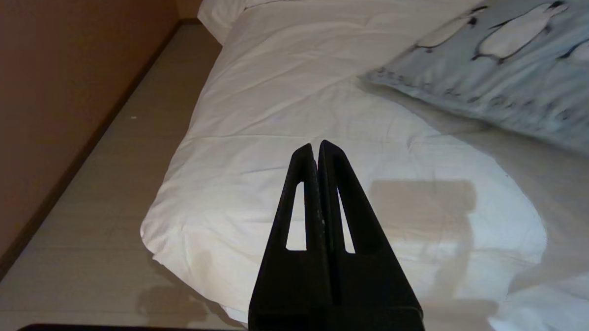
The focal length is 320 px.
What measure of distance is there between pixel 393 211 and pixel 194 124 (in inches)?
14.55

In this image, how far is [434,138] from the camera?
1.718 ft

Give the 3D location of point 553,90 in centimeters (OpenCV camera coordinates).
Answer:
(33.1, -9.6, 40.9)

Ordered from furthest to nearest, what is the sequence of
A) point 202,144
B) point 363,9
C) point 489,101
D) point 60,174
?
point 60,174
point 363,9
point 202,144
point 489,101

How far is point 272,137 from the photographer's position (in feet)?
1.737

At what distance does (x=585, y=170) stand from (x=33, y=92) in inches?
58.98

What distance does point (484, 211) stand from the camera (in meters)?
0.436

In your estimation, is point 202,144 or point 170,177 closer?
point 170,177

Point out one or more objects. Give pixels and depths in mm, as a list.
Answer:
- pillow (504,70): 451 mm
- wall (46,84): 1143 mm

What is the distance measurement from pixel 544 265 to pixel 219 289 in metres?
0.470

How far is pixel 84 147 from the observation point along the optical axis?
133.8 cm

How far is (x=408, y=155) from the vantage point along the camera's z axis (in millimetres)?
497

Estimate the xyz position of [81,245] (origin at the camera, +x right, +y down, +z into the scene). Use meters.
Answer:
(-0.724, 0.274, 1.058)

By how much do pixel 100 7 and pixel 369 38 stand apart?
130.6cm

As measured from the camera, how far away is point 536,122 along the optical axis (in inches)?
16.27

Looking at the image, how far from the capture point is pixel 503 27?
0.483 meters

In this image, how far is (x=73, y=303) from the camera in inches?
36.58

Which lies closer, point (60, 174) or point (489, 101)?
point (489, 101)
